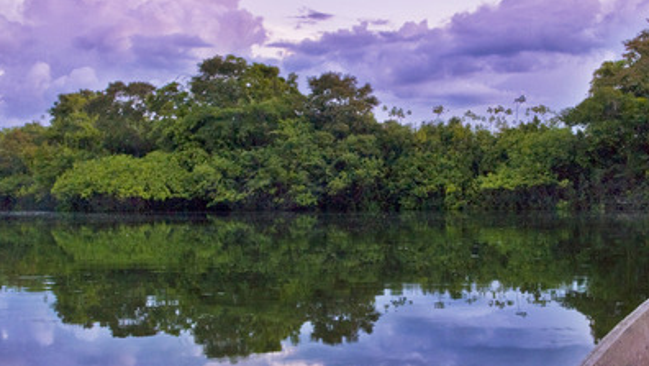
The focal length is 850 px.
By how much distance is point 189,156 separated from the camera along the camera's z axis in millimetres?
28547

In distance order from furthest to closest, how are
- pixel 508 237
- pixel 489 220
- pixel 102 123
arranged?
1. pixel 102 123
2. pixel 489 220
3. pixel 508 237

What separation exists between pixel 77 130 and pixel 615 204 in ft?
61.2

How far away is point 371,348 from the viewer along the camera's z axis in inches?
201

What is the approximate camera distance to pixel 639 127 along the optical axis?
76.8ft

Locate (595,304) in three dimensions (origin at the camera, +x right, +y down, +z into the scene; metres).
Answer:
(2.16, 0.97, 6.51)

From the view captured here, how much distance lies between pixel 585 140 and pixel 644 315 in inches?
875

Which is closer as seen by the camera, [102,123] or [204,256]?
[204,256]

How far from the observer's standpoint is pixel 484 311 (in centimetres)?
640

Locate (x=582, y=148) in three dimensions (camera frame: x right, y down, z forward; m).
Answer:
(7.77, -1.05, 24.88)

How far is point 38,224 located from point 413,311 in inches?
695

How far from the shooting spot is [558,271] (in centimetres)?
885

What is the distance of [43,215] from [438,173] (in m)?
12.6

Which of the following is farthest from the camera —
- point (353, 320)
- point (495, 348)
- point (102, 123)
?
point (102, 123)

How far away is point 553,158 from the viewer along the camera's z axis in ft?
83.6

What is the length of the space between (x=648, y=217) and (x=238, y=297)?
52.0 feet

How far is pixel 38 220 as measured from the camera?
24.5m

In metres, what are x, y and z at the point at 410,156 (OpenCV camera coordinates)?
(2.80, -0.84, 27.38)

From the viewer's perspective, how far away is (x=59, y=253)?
41.3 ft

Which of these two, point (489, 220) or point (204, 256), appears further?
point (489, 220)

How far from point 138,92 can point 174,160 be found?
6.73m

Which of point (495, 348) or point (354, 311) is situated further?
point (354, 311)

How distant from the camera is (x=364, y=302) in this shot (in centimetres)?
699
